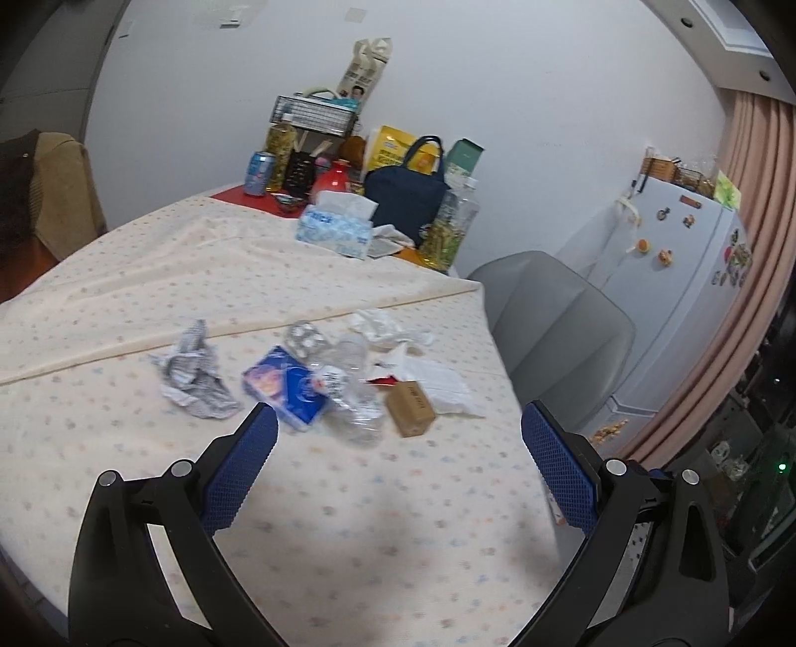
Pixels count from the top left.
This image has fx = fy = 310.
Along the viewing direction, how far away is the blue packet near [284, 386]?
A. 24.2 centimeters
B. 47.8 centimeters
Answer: A
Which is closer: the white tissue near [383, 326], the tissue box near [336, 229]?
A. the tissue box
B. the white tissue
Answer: B
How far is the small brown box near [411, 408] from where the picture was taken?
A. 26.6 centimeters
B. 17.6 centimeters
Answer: A
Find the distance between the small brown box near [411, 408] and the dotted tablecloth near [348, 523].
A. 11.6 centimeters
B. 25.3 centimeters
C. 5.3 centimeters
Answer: A
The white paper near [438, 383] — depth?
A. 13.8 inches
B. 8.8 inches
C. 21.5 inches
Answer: A
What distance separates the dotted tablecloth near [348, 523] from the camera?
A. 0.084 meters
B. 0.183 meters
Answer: B
